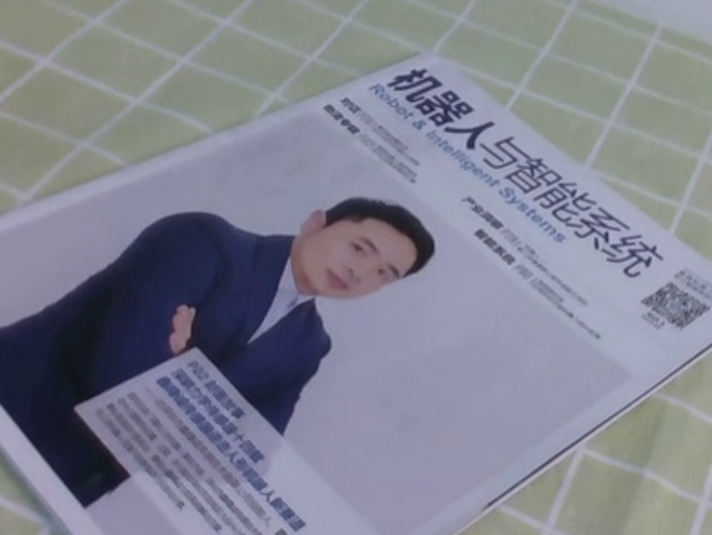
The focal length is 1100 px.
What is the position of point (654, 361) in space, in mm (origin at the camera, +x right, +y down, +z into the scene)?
(120, 38, 440)

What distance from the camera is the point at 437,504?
0.378 metres

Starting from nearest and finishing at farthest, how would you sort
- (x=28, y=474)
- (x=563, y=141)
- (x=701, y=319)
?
1. (x=28, y=474)
2. (x=701, y=319)
3. (x=563, y=141)

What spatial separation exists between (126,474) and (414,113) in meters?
0.238

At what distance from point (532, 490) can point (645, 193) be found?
184 millimetres

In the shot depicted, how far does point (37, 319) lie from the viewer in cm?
41.1

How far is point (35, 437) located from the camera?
37.5cm

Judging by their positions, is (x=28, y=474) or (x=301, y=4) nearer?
(x=28, y=474)

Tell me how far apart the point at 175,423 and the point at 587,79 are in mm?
300

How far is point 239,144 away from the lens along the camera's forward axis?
0.495 m

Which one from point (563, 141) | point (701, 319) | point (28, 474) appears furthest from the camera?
point (563, 141)

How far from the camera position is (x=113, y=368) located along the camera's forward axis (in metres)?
0.400

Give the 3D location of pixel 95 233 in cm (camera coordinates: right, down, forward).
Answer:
(-10.3, -1.3, 44.5)

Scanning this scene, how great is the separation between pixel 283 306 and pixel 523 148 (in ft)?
0.522

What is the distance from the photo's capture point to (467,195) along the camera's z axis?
49.4 cm

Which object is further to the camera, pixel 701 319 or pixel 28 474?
pixel 701 319

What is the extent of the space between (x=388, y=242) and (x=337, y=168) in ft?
0.161

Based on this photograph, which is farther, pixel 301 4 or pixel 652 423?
pixel 301 4

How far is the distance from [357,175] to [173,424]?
157 millimetres

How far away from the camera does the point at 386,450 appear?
390 millimetres

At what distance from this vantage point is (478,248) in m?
0.470

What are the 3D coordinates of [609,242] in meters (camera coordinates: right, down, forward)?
(0.111, -0.011, 0.485)

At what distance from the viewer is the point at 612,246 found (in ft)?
1.587
